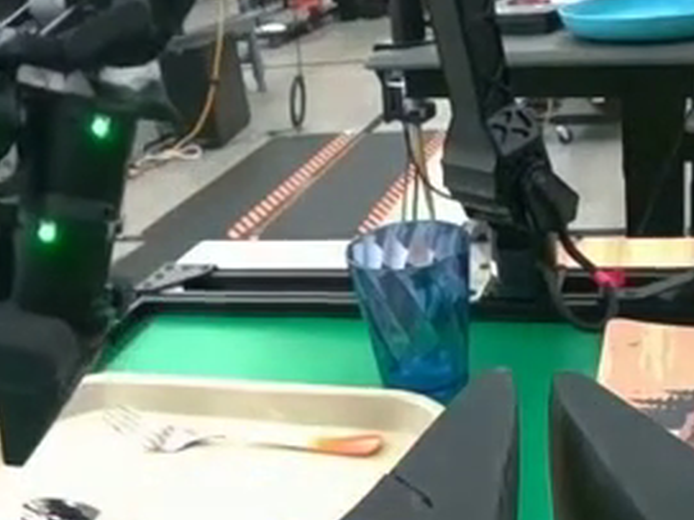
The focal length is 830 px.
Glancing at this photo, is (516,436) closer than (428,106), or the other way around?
(516,436)

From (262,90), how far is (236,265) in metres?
4.844

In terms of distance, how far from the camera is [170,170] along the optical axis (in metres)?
4.533

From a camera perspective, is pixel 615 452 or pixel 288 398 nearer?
pixel 615 452

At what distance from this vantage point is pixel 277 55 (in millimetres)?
6144

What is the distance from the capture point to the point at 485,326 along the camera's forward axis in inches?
27.06

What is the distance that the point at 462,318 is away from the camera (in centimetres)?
59.6

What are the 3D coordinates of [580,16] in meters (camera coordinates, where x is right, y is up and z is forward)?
(0.285, 0.298, 0.986)

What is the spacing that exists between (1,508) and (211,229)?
3.086 metres

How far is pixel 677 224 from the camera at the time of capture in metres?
1.021

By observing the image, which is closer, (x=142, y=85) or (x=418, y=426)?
(x=142, y=85)

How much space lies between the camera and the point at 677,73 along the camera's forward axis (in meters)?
0.918

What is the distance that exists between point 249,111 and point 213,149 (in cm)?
60.1

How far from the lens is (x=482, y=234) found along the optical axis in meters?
0.707

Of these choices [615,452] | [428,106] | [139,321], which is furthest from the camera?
[428,106]

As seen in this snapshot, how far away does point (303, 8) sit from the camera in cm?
586.0

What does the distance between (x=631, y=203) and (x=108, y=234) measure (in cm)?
74.5

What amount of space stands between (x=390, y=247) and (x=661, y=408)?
0.225 metres

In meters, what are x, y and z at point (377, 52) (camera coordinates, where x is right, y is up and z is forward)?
(0.046, 0.294, 1.178)

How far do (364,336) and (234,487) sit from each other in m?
0.198

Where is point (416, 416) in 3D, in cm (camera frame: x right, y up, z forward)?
(4.8, -10.6, 56.1)

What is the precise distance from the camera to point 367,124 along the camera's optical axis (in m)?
4.720

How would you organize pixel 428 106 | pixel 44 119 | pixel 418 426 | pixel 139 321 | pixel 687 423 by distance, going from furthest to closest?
pixel 428 106 > pixel 139 321 > pixel 418 426 > pixel 687 423 > pixel 44 119
